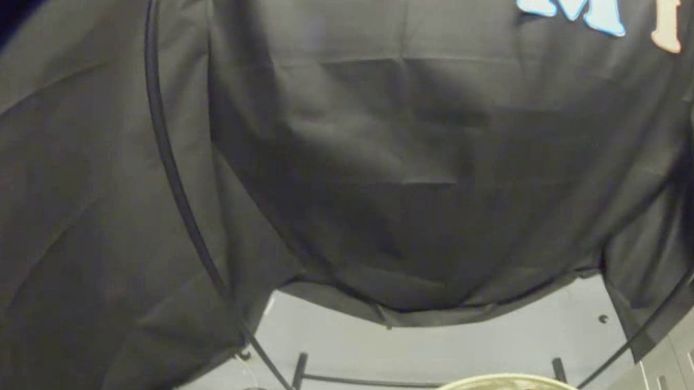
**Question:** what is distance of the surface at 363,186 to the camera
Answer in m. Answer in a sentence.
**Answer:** Seen from the camera, the surface at 363,186 lies at a depth of 0.870 meters.

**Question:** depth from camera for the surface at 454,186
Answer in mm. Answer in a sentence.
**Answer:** The estimated depth of the surface at 454,186 from the camera is 834 millimeters.

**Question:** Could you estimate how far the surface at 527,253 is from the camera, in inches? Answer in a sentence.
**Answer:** Seen from the camera, the surface at 527,253 lies at a depth of 35.5 inches.

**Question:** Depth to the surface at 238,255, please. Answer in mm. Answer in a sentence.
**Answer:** The camera is separated from the surface at 238,255 by 958 millimeters.

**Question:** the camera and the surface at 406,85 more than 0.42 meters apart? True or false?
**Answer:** True.

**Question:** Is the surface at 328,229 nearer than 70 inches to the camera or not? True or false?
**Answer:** True.

